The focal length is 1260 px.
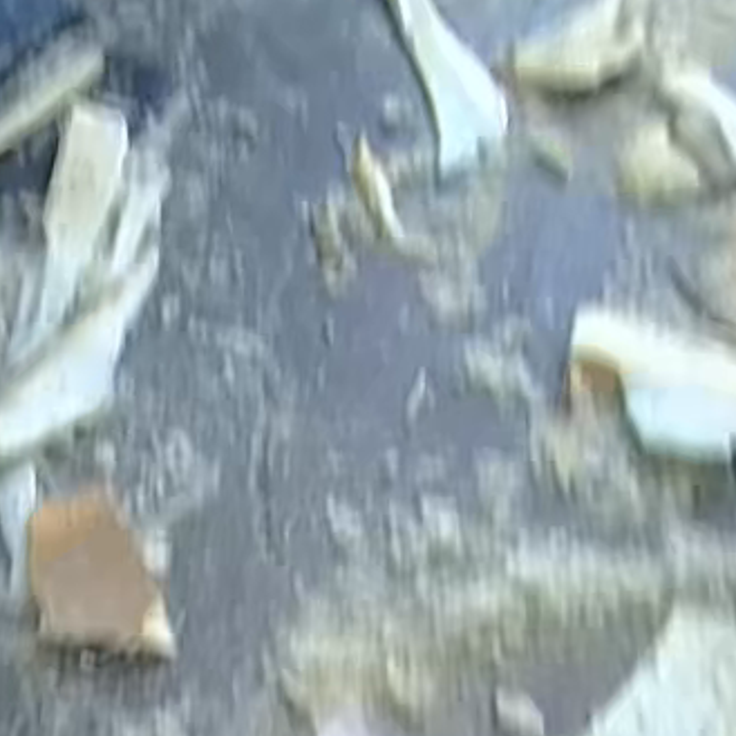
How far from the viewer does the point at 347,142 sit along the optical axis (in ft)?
2.37

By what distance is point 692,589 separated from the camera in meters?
0.60

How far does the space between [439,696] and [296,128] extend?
13.14 inches

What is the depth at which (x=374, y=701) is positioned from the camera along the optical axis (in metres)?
0.56

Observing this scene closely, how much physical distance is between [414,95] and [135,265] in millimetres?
201

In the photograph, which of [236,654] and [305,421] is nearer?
[236,654]

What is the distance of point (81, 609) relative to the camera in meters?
0.56

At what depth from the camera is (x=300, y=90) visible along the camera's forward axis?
741mm

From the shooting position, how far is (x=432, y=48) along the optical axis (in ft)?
2.49

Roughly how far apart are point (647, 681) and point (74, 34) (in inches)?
18.77

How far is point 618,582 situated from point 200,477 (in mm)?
201

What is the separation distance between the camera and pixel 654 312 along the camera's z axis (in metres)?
0.68

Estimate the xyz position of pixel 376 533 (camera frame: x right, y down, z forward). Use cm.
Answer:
(0.4, 7.8, 60.2)

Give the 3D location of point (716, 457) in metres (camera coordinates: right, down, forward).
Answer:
(0.168, 0.043, 0.630)

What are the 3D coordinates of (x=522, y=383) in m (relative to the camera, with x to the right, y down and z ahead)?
(0.078, 0.008, 0.652)

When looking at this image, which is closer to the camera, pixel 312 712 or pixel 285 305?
pixel 312 712

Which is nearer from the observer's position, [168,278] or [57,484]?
[57,484]

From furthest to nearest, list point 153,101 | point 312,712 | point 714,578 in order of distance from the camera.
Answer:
1. point 153,101
2. point 714,578
3. point 312,712

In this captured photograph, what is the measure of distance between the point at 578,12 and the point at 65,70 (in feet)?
1.03

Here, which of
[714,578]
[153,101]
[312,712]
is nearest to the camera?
[312,712]

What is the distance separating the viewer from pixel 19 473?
596mm

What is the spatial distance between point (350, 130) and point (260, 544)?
26.0 cm

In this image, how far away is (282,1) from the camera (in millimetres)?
776
